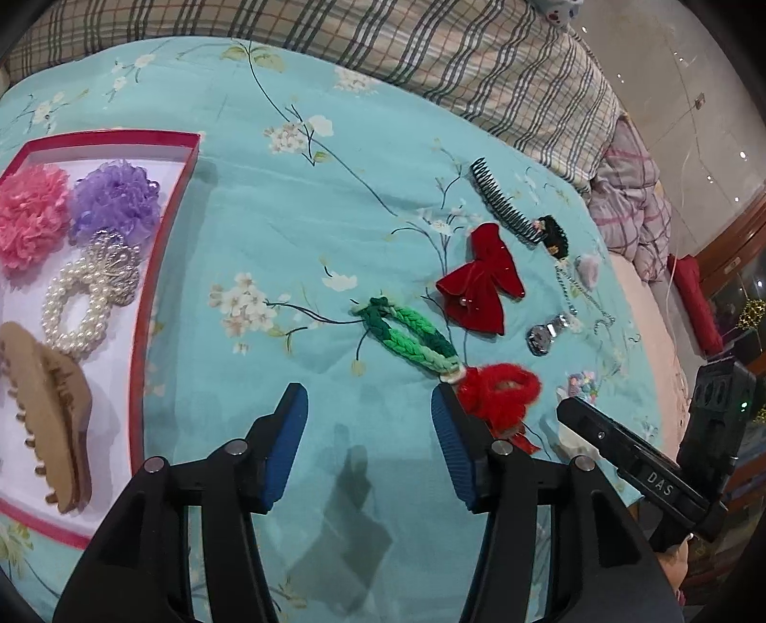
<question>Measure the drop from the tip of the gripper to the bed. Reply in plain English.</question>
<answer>I'd estimate 5.9 centimeters.</answer>
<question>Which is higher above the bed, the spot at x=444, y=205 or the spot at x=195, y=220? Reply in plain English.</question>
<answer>The spot at x=444, y=205 is higher.</answer>
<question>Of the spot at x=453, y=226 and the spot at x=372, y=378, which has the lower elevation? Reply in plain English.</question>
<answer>It's the spot at x=372, y=378.</answer>
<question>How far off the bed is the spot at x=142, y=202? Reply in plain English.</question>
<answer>Its height is 2.5 centimeters.</answer>
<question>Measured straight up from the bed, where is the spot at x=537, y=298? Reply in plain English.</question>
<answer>Its height is 3.5 centimeters.</answer>
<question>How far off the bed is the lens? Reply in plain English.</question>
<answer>The camera is at 17.8 centimeters.</answer>
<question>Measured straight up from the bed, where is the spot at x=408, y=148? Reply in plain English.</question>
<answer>Its height is 3.1 centimeters.</answer>
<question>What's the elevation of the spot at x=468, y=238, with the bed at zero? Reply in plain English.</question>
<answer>It's 2.2 centimeters up.</answer>
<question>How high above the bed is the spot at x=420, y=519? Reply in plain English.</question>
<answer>It's 1.7 centimeters up.</answer>
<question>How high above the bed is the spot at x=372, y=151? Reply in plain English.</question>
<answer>Its height is 2.1 centimeters.</answer>
